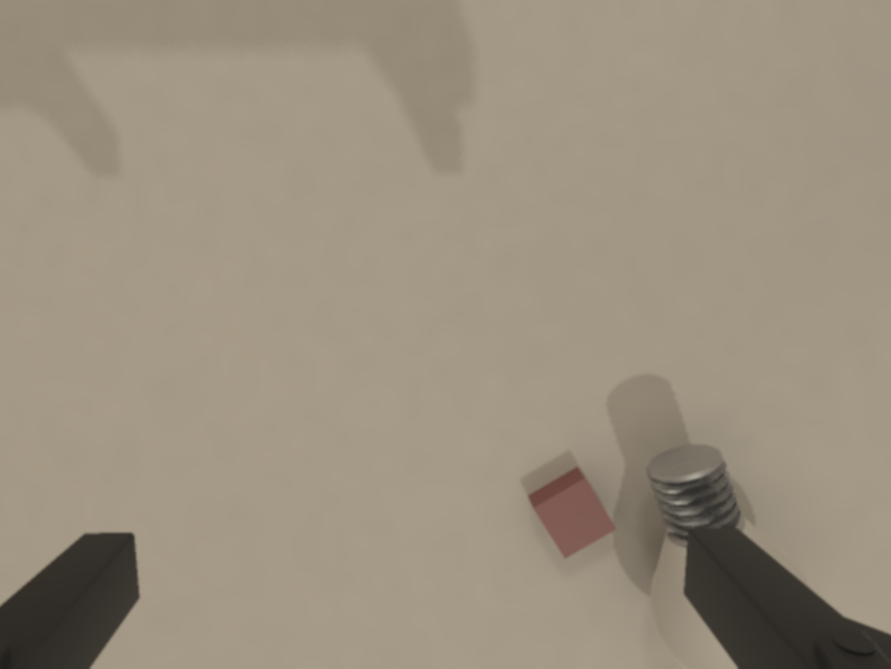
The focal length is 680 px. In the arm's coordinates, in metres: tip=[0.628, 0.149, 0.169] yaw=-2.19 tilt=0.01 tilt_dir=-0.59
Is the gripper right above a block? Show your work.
Block: at (571, 512)
Spot straight below the gripper: (410, 390)
Error right in the picture ≈ 0.059 m
Error up in the picture ≈ -0.044 m
Picture right, in the arm's axes = (cos(yaw), sin(yaw)) = (cos(-2.19), sin(-2.19)) = (-0.580, -0.814)
Picture up, in the arm's axes = (-sin(yaw), cos(yaw)) = (0.814, -0.580)
Move = error right × picture right + error up × picture up = 0.059 × (-0.580, -0.814) + (-0.044) × (0.814, -0.580) = (-0.070, -0.023) m
New position = tip + move = (0.628, 0.149) + (-0.070, -0.023) = (0.558, 0.126) m
Distance to move = √((-0.070)² + (-0.023)²) = 0.074 m
Lined up (within 0.02 m)? 0.074 ≥ 0.02, so no
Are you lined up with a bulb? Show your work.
Bulb: at (685, 505)
Spot straight below the gripper: (410, 390)
Error right in the picture ≈ 0.090 m
Error up in the picture ≈ -0.030 m
Picture right, in the arm's axes = (cos(yaw), sin(yaw)) = (cos(-2.19), sin(-2.19)) = (-0.580, -0.814)
Picture up, in the arm's axes = (-sin(yaw), cos(yaw)) = (0.814, -0.580)
Move = error right × picture right + error up × picture up = 0.090 × (-0.580, -0.814) + (-0.030) × (0.814, -0.580) = (-0.077, -0.056) m
New position = tip + move = (0.628, 0.149) + (-0.077, -0.056) = (0.551, 0.093) m
Distance to move = √((-0.077)² + (-0.056)²) = 0.095 m
Lined up (within 0.02 m)? 0.095 ≥ 0.02, so no
